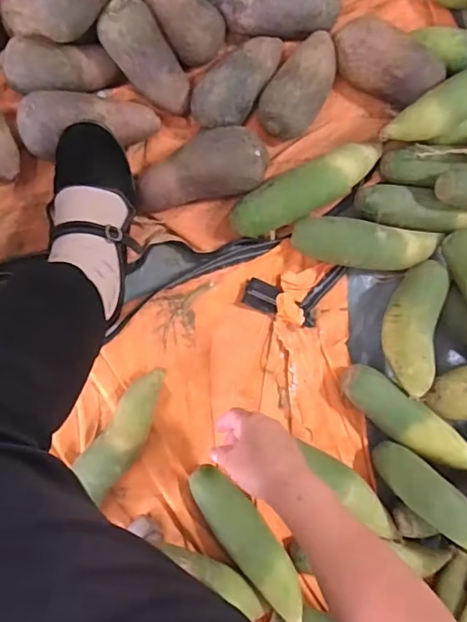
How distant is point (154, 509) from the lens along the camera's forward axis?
2.095 ft

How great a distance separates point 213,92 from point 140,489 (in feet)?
1.594

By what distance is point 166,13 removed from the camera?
1.947 ft

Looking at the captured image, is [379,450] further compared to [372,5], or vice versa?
[372,5]

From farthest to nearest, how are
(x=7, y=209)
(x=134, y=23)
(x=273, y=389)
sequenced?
(x=273, y=389)
(x=7, y=209)
(x=134, y=23)

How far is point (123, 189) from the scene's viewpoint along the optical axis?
0.597 m

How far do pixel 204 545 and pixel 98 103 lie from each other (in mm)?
534

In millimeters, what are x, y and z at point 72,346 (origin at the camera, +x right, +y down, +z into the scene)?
(-117, 26, 374)

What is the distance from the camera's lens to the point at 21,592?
10.08 inches

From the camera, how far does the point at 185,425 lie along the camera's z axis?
64.5cm

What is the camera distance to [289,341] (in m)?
0.679

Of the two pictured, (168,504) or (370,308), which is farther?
(370,308)

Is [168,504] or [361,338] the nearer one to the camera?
[168,504]

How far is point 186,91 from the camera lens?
2.089ft

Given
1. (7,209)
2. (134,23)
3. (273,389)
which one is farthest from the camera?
(273,389)

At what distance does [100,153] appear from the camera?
57.2 centimetres

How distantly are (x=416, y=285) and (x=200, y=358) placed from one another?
0.932ft

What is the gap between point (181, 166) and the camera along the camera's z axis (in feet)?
1.961

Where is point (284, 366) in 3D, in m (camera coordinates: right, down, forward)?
(0.066, 0.071, 0.678)

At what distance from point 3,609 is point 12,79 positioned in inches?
21.59

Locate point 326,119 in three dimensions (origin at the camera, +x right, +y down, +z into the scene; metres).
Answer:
(0.123, -0.254, 0.694)

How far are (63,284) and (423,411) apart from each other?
0.462 metres

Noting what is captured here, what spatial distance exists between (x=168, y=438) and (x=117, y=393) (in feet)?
0.274
